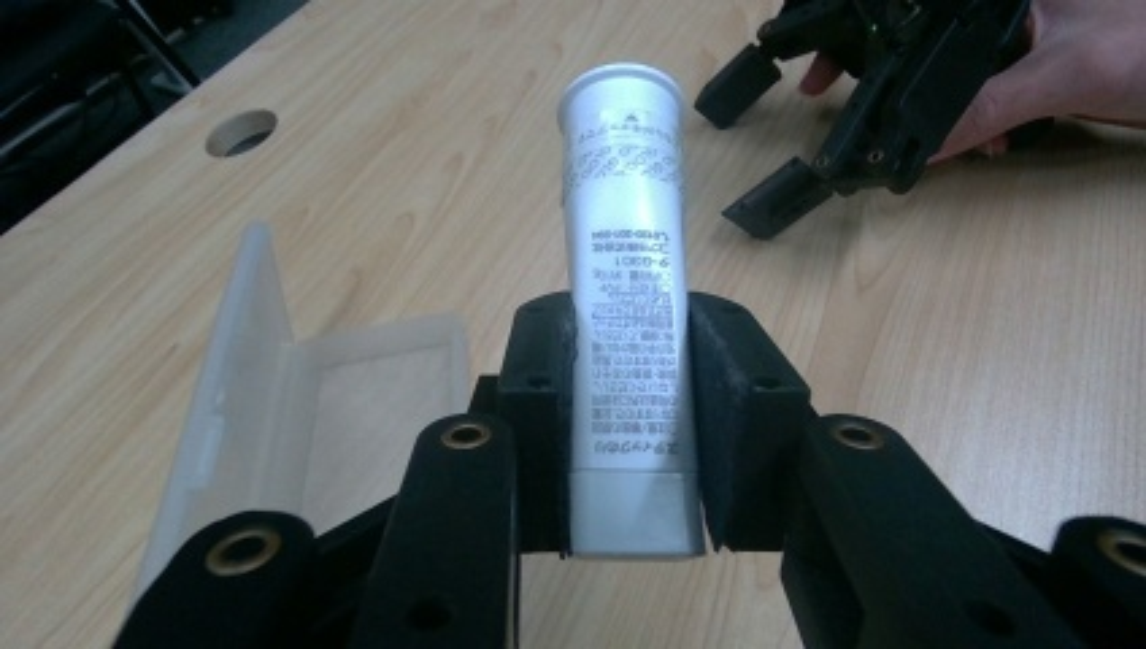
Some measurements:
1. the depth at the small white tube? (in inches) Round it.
3in.
